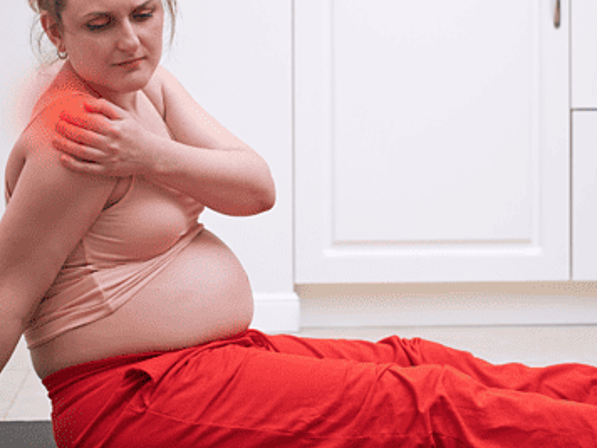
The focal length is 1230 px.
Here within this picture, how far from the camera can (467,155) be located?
9.04 feet

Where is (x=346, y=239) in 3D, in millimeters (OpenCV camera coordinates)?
(108, 34, 2776)

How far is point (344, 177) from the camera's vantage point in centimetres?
276

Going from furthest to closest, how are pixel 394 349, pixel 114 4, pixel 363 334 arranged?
pixel 363 334 → pixel 394 349 → pixel 114 4

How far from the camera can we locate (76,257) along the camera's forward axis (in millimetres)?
1571

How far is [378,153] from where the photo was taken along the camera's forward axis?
9.04 feet

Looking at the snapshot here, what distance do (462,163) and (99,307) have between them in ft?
4.46

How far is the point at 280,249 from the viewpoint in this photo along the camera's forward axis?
277 cm

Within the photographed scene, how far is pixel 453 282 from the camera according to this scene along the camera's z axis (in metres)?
2.81

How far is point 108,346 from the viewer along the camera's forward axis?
1585 millimetres

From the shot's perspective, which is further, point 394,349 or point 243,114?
point 243,114

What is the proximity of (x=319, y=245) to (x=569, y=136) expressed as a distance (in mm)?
615

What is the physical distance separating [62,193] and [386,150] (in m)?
1.37

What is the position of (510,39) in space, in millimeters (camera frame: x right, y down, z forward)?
(476, -414, 2733)

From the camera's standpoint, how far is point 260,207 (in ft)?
5.36

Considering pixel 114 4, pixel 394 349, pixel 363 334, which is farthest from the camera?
pixel 363 334

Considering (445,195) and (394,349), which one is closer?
(394,349)

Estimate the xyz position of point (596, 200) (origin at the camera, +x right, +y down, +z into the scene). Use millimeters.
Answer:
(674, -53, 2763)

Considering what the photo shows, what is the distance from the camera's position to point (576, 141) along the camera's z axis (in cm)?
275

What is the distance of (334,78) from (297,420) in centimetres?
132

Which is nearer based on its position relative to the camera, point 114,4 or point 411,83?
point 114,4

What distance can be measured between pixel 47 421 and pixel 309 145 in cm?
100

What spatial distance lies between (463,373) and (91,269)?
1.68ft
